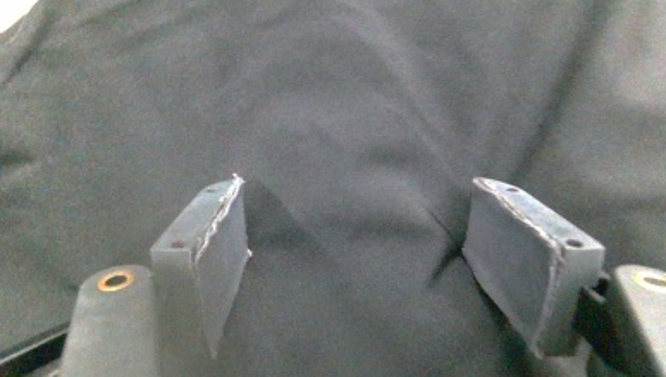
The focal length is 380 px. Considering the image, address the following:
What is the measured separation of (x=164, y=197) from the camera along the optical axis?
0.145m

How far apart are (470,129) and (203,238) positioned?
4.65 inches

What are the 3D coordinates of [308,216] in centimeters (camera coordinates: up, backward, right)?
(-1.0, -13.3, -0.9)

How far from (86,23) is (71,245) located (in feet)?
0.354

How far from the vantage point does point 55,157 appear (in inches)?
6.21

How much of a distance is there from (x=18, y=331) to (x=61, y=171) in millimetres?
68

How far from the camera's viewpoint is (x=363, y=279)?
12.1 centimetres

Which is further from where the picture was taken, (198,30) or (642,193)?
(198,30)

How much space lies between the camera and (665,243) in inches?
4.35

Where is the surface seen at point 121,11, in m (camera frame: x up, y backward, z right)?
(0.085, -0.174, -0.101)

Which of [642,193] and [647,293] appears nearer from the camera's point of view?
[647,293]

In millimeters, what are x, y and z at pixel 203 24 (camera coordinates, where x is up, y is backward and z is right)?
(77, -174, -61)

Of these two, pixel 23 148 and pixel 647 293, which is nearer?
pixel 647 293

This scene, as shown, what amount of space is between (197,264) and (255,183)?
81 millimetres

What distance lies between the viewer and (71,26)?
0.173 m

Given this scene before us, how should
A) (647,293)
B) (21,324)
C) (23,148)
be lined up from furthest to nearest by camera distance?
(23,148)
(21,324)
(647,293)

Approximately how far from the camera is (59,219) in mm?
145

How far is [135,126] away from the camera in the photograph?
16.0 centimetres

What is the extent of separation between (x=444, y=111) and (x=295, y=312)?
9.9 cm

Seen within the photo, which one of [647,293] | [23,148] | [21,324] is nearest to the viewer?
[647,293]

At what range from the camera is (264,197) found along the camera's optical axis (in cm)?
14.2

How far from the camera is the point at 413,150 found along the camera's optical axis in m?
0.146

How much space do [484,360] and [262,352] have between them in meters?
0.062
